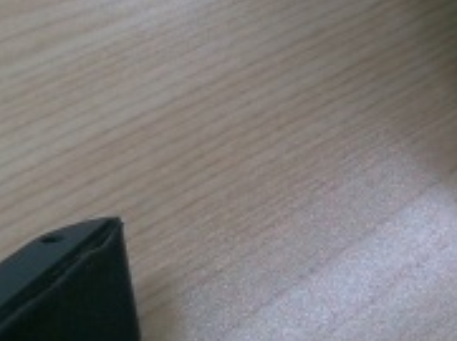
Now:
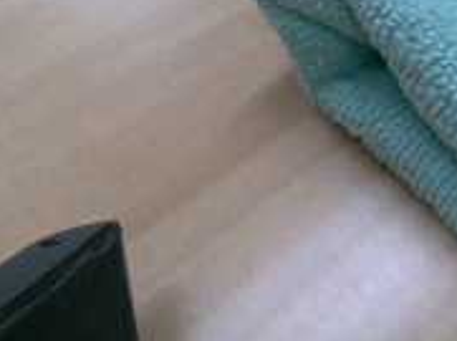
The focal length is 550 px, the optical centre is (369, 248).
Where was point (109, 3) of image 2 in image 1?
[220, 38]
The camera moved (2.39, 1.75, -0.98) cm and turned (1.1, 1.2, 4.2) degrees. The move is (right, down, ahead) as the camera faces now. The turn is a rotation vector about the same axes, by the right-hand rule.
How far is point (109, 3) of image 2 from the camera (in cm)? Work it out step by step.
Match in image 1: (220, 38)
Lens distortion: small
With the camera's turn undone = (220, 38) rotated by (-1.1, -1.2, -4.2) degrees = (194, 61)
Disparity in x = 194 − 109 = 85 px
Pixels from centre = 194 − 369 = -175 px
Depth = (focal length × move right − pixels from centre × move ahead) / disparity = (550 × 2.39 − (-175) × (-0.98)) / 85 = (1314.5 − 171.5) / 85 = 1143 / 85 = 13.4 cm
